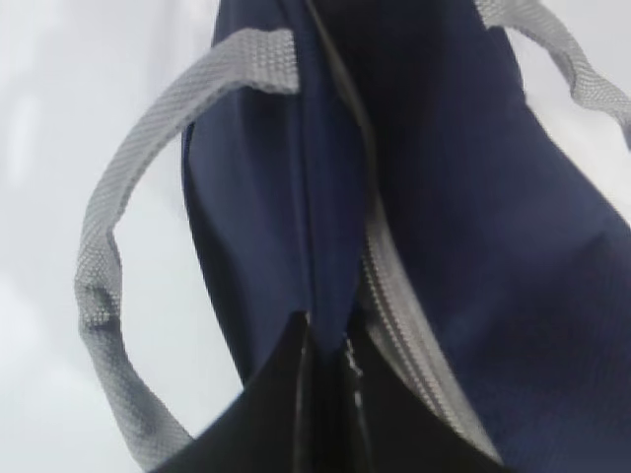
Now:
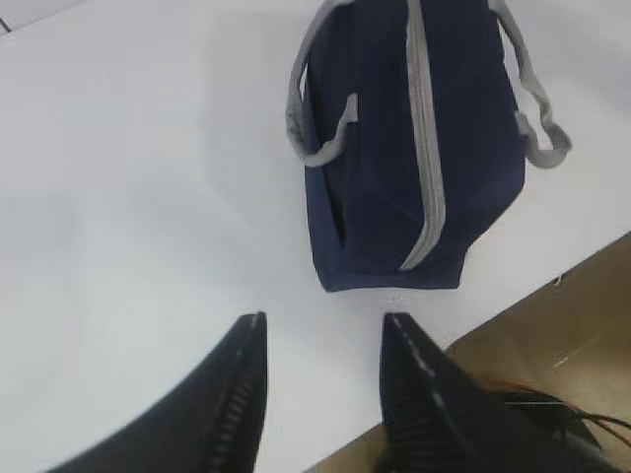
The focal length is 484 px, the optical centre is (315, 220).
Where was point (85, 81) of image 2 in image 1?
out of view
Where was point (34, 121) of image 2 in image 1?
out of view
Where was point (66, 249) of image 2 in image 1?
out of view
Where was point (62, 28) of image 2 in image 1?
out of view
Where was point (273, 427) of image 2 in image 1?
out of view
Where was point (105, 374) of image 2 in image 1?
out of view
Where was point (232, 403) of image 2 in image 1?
on the gripper
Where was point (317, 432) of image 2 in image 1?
out of view
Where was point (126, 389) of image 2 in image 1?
out of view
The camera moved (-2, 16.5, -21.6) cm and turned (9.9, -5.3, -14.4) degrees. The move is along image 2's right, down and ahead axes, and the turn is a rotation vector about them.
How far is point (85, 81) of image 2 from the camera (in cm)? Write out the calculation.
In image 1: out of view, so can't triangulate
Depth: about 56.7 cm
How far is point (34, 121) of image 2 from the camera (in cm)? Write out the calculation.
In image 1: out of view, so can't triangulate
Depth: about 54.8 cm
